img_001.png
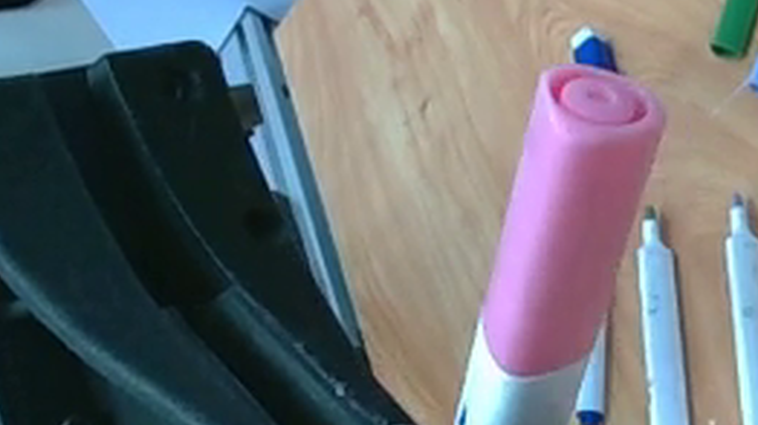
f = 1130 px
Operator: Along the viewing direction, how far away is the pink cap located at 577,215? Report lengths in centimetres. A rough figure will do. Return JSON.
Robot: {"result_cm": 11}
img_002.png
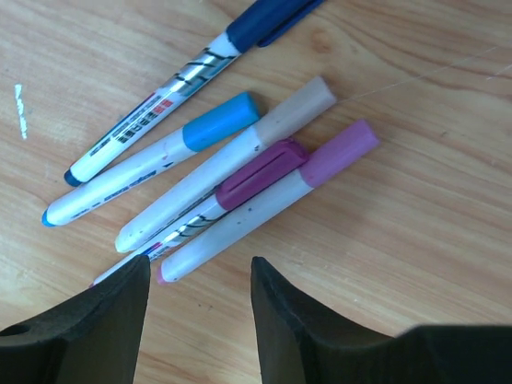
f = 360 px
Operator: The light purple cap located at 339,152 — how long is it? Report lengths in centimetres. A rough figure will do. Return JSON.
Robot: {"result_cm": 3}
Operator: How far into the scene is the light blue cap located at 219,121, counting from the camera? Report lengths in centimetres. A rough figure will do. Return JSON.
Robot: {"result_cm": 14}
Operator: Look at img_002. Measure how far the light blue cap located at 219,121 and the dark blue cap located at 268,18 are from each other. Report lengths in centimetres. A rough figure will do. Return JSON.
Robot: {"result_cm": 4}
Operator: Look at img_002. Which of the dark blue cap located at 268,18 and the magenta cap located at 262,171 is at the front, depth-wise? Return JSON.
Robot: {"result": "dark blue cap"}
